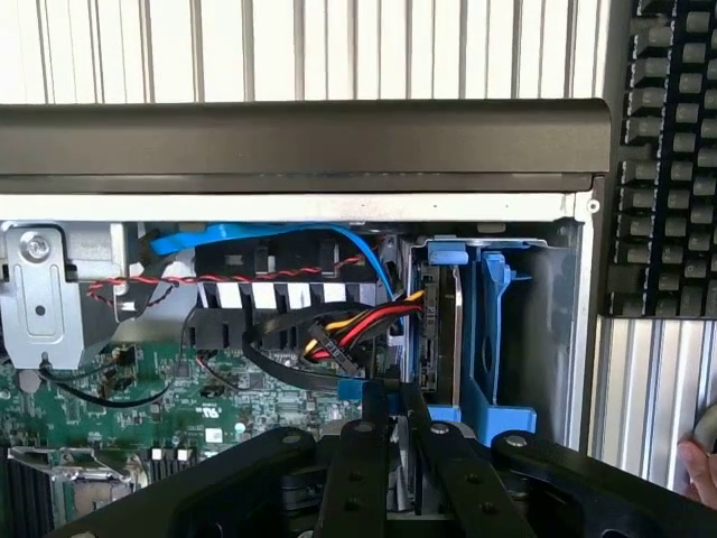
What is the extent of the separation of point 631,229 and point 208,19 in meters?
0.350

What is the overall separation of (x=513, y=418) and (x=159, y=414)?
0.929 ft

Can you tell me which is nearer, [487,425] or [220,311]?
[487,425]

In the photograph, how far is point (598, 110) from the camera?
169mm

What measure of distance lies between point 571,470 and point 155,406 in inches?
13.37

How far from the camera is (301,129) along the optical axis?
17.2 cm

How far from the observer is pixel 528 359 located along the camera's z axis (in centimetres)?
23.4

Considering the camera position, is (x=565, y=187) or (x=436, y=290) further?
(x=436, y=290)

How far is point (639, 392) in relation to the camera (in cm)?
35.9

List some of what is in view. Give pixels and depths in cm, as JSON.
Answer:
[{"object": "keyboard", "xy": [672, 157], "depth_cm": 30.4}, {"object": "disk", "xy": [456, 337], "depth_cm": 20.0}]

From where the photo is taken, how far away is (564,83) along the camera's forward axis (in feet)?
1.099

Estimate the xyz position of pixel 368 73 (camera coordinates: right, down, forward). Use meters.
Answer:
(0.008, -0.155, 0.340)

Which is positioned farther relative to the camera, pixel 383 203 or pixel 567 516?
pixel 383 203

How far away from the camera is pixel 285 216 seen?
177mm

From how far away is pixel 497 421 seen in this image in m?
0.199

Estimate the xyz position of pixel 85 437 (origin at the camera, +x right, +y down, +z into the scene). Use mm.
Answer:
(-225, 135, 361)

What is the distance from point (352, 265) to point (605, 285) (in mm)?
207

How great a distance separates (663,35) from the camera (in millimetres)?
290
